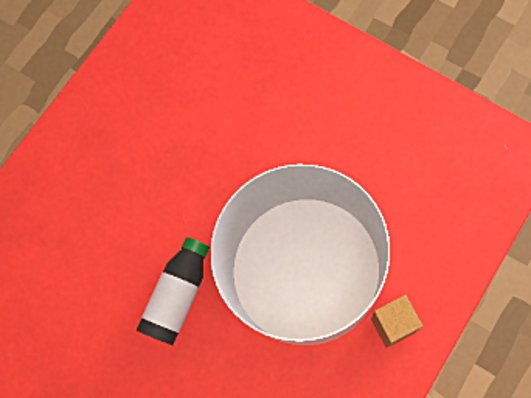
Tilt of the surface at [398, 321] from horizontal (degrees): 0
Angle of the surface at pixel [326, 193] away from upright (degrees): 3
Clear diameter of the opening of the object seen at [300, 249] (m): 0.175
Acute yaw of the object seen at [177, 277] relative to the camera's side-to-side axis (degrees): 67
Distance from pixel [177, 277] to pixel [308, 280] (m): 0.147
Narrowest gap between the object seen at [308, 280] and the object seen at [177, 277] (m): 0.026
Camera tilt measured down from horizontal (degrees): 73
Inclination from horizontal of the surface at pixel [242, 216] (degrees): 88
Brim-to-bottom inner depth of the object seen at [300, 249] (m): 0.119
